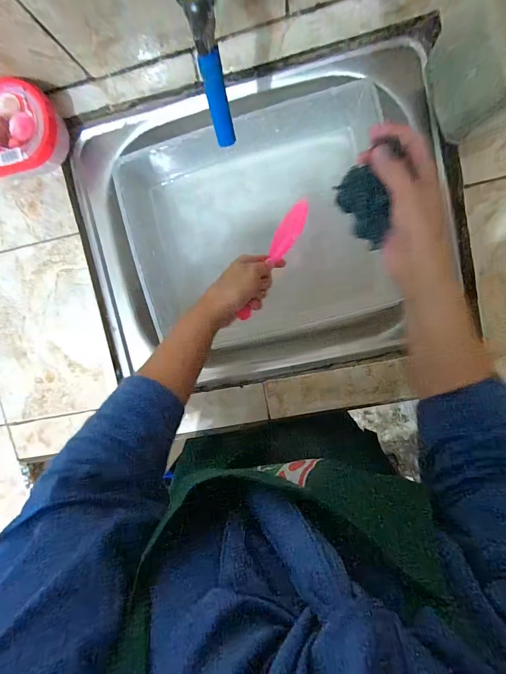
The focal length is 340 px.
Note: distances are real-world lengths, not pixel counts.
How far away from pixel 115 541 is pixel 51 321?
36.0 centimetres

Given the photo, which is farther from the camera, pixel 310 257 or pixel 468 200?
pixel 310 257

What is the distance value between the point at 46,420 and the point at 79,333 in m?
0.145

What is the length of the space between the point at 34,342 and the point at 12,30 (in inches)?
14.33

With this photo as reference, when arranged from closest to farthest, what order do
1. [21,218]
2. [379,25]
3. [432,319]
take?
[432,319] → [379,25] → [21,218]

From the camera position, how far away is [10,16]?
1.087ft

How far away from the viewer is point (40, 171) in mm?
468

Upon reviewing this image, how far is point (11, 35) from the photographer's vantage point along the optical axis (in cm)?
35.3

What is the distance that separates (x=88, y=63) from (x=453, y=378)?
0.546 meters

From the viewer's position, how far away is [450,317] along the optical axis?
31.3 cm

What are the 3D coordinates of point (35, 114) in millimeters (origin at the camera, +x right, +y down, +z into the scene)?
(-260, -267, 410)

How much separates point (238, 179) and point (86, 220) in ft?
0.794

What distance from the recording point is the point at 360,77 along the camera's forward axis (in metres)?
0.432

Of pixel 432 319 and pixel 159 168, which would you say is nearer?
pixel 432 319

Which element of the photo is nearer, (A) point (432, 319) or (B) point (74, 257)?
(A) point (432, 319)

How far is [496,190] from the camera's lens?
40.6 cm

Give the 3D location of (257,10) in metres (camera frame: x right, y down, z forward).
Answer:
(0.005, -0.373, 0.392)

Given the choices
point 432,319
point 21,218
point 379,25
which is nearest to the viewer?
point 432,319

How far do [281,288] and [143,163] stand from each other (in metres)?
0.277

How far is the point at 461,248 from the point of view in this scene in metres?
0.436

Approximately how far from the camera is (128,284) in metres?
0.505

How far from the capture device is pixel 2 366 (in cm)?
51.3

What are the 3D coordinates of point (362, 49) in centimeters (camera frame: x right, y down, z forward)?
(13.6, -35.7, 42.6)
